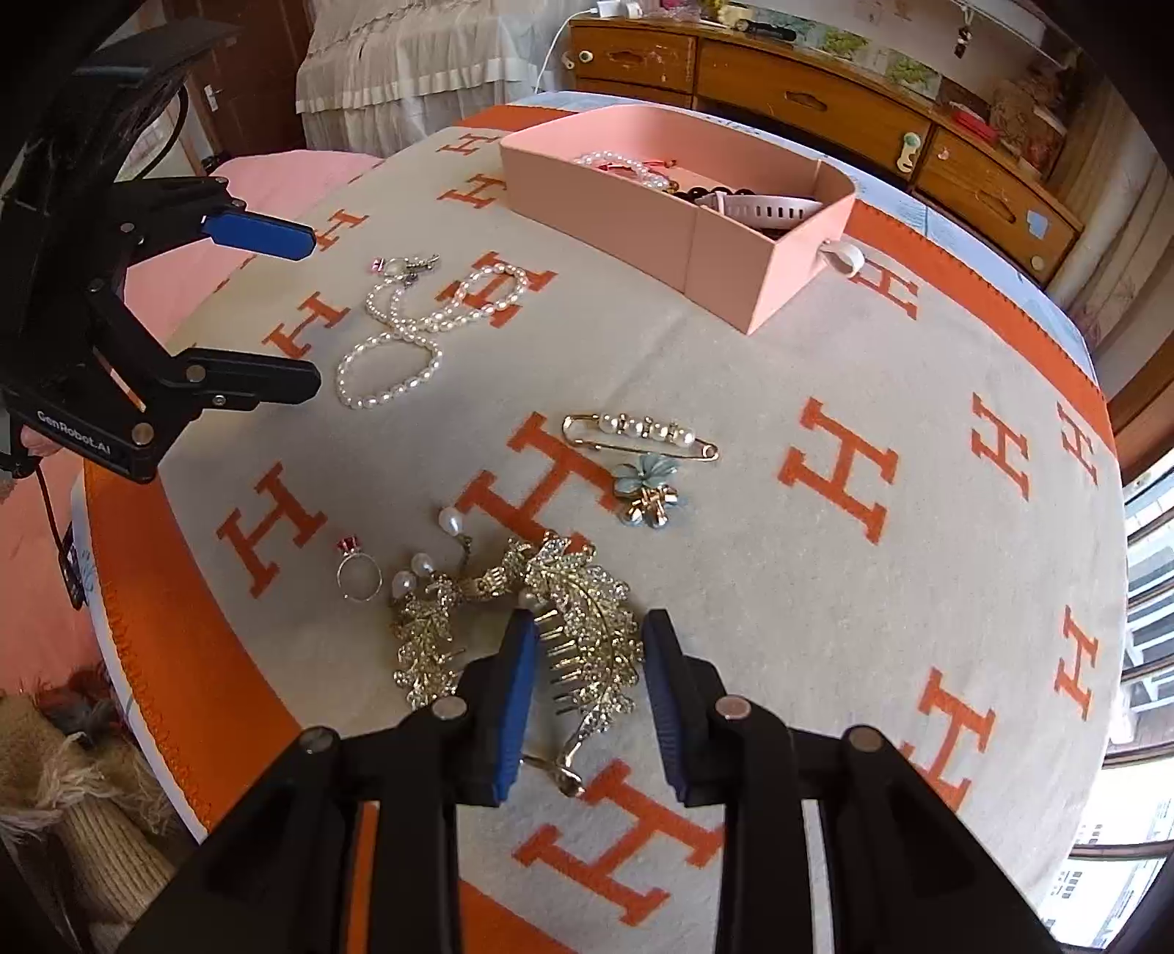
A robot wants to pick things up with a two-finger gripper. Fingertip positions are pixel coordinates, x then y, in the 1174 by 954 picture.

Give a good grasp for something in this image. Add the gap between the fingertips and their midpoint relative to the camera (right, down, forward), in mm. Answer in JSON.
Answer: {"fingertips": [[579, 476], [703, 498]], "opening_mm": 41, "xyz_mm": [17, -6, 144]}

